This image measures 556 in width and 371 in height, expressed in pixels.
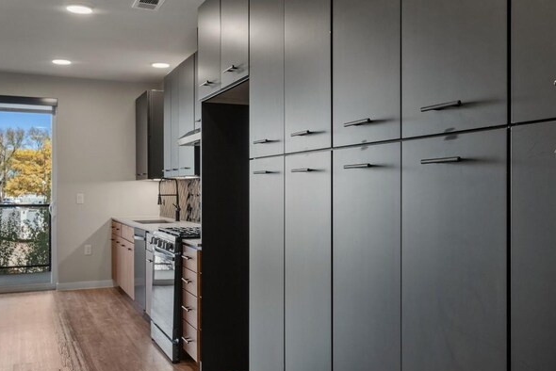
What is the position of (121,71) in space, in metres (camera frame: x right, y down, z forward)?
(-1.74, -1.27, 5.90)

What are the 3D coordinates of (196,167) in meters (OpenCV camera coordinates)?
(-0.68, -0.15, 4.44)

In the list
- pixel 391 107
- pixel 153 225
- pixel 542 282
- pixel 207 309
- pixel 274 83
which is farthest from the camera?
pixel 153 225

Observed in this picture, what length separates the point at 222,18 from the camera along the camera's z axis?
3145mm

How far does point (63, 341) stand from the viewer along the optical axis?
426cm

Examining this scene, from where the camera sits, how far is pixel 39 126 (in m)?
6.47

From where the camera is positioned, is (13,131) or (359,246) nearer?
(359,246)

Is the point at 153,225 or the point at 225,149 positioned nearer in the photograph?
the point at 225,149

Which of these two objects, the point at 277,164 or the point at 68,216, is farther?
the point at 68,216

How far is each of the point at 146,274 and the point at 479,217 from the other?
383cm

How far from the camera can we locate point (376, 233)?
1.73 m

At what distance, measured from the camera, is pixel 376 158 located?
5.66 feet

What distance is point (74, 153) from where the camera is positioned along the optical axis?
6.43 m

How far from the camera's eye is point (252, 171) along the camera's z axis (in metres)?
2.82

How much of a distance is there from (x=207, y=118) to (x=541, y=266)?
2.64 m

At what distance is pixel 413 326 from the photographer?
5.13ft

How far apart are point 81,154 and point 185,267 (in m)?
3.40

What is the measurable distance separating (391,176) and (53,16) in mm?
3305

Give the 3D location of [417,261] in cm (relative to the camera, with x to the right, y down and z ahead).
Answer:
(41, 22, 155)

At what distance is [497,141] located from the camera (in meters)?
1.29

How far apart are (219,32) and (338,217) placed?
1727 millimetres

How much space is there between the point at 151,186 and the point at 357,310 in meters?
5.35

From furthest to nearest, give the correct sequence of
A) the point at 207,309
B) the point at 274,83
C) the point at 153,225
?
1. the point at 153,225
2. the point at 207,309
3. the point at 274,83
